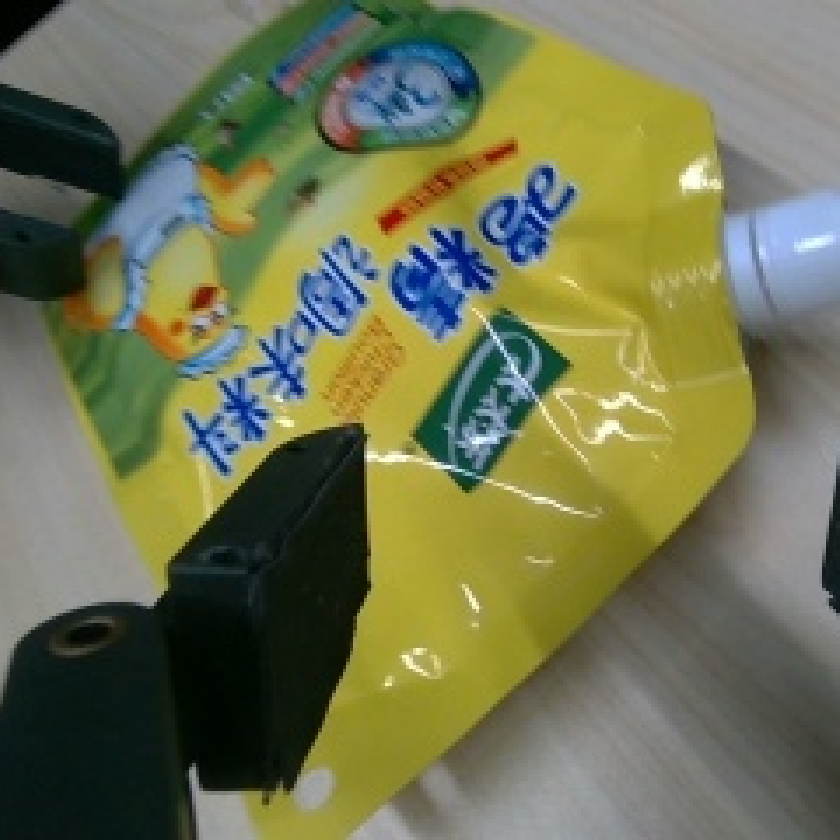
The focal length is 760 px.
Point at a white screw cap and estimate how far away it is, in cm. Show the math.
Pixel: (796, 250)
Opposite edges: (779, 205), (808, 309)
Apparent size = √((808 − 779)² + (309 − 205)²) = 108 px
Physical size ≈ 2.0 cm
Distance = focal length × physical size / apparent size = 760 × 2.0 / 108 = 14.1 cm
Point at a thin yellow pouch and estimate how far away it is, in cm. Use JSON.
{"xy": [404, 253], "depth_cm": 16.1}
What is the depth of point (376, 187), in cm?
17.0
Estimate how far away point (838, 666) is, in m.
0.128
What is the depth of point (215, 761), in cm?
7.0
